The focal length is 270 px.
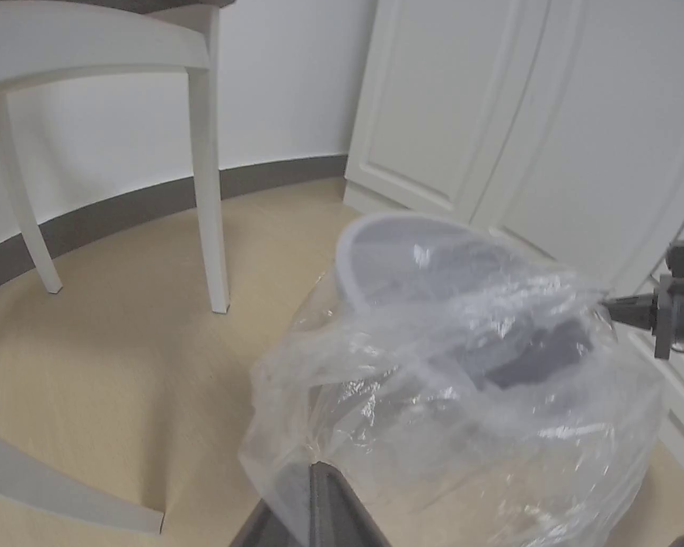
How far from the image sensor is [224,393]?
1.029 feet

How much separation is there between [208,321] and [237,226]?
33.4 centimetres

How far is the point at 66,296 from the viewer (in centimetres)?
37.0

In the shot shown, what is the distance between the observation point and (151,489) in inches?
7.61

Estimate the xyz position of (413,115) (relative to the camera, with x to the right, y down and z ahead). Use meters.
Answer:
(0.180, -0.393, 0.645)

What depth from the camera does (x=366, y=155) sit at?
77.3 centimetres

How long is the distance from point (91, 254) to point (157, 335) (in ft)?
1.110

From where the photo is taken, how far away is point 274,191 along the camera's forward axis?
2.932ft

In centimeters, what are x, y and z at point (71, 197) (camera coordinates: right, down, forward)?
(-58.9, -20.3, 43.9)

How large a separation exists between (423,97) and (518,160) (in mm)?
260

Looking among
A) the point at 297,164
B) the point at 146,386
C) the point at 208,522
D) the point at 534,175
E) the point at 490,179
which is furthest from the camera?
the point at 297,164

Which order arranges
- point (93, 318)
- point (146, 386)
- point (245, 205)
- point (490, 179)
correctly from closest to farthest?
point (146, 386) < point (93, 318) < point (490, 179) < point (245, 205)

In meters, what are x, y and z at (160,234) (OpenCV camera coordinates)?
(-0.431, -0.110, 0.583)

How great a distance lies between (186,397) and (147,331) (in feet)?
0.473

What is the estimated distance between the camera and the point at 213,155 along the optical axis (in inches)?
11.63

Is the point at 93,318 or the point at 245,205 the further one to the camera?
the point at 245,205

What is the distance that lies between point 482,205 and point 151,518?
77.8 centimetres

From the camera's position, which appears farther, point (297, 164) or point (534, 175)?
point (297, 164)

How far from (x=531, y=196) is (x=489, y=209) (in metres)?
0.097

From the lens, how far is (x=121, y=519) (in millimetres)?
109

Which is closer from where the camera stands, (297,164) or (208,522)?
(208,522)

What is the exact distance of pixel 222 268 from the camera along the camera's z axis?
387 millimetres

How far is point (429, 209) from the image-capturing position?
70.3cm
